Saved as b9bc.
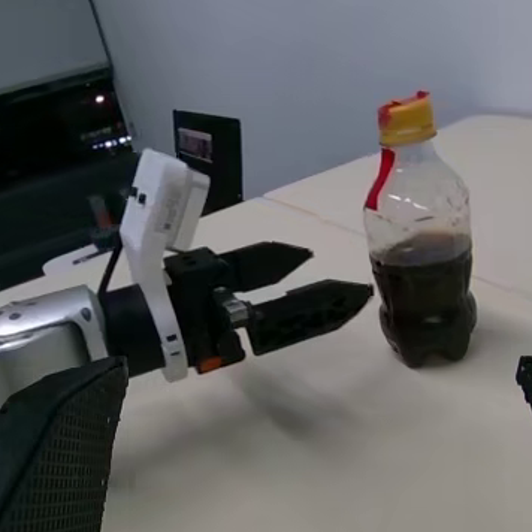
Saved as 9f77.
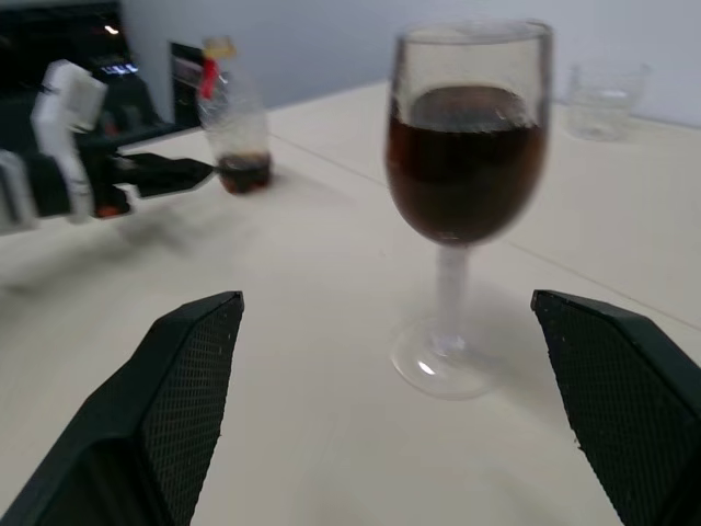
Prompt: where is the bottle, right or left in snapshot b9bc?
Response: right

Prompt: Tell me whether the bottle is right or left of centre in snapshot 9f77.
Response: left

